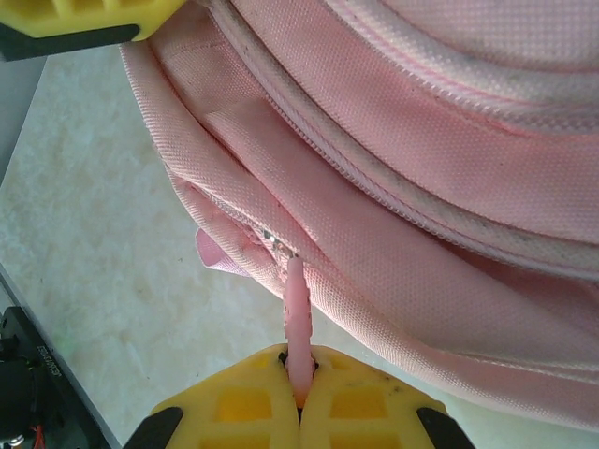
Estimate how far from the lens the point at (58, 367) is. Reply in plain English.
Relative to the camera, the point at (58, 367) sits at a depth of 31.1 centimeters.

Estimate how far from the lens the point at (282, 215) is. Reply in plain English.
Relative to the camera, the point at (282, 215) sits at a depth of 11.6 centimeters.

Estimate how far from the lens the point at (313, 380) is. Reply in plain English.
Relative to the camera, the point at (313, 380) sits at a depth of 7.4 centimeters.

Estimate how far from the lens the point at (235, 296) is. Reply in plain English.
Relative to the camera, the point at (235, 296) sits at a depth of 21.7 centimeters.

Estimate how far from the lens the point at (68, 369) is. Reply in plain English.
Relative to the camera, the point at (68, 369) sits at a depth of 30.3 centimeters.

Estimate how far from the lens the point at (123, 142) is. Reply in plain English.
Relative to the camera, the point at (123, 142) sits at a depth of 31.3 centimeters.

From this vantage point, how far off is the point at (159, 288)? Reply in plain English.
As far as I can tell, the point at (159, 288) is 25.6 centimeters from the camera.

